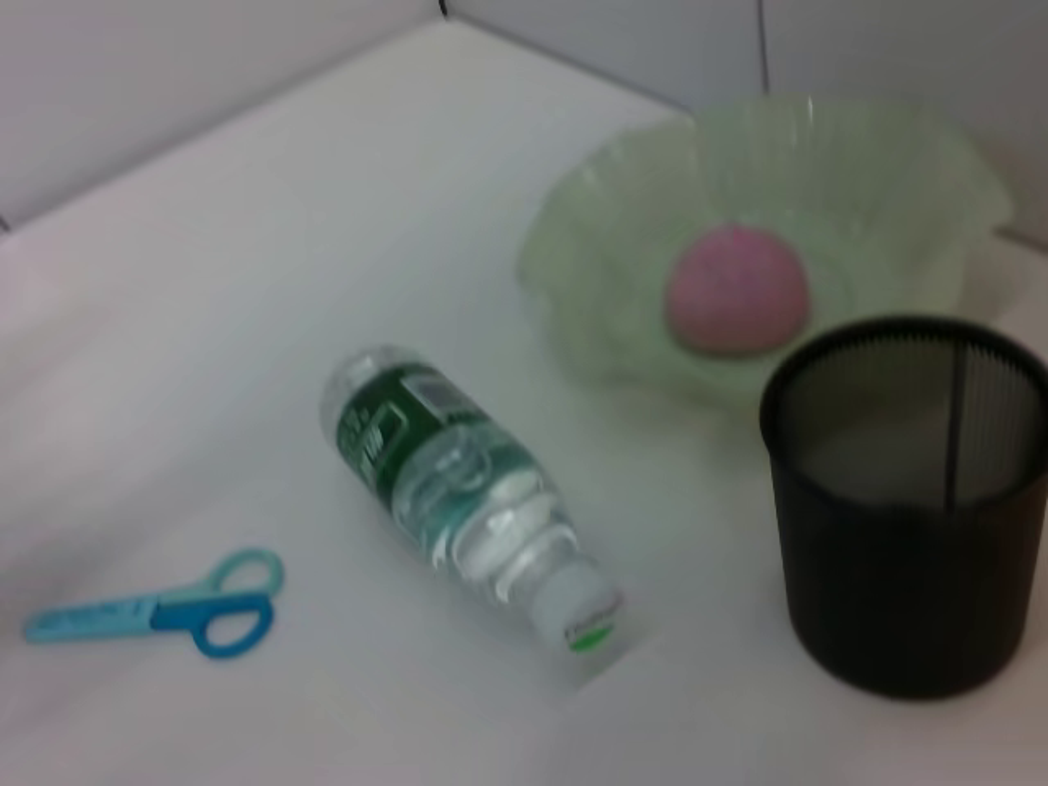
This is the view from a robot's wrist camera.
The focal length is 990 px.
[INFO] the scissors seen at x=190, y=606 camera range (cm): 44.1
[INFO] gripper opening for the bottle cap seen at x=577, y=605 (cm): 3.0
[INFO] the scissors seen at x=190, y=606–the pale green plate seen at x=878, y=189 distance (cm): 38.3
